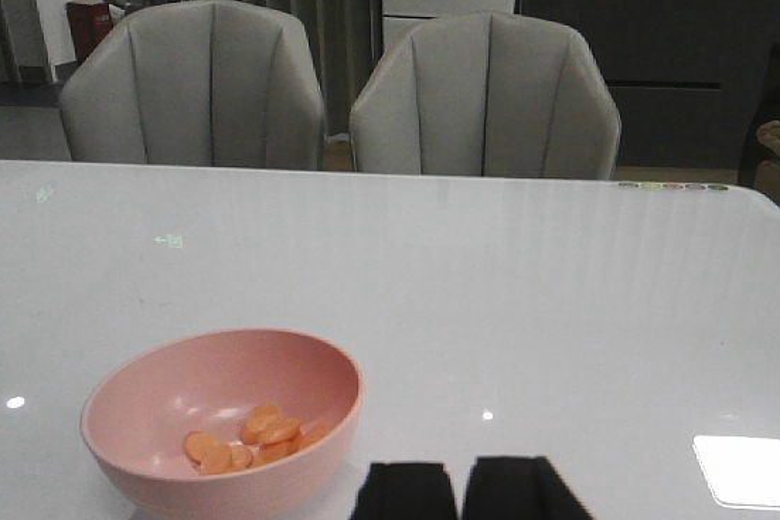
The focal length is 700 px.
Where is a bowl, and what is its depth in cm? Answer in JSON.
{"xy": [203, 381], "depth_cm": 40.7}
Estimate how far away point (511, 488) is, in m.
0.104
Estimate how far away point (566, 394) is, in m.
0.463
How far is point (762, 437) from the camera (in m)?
0.429
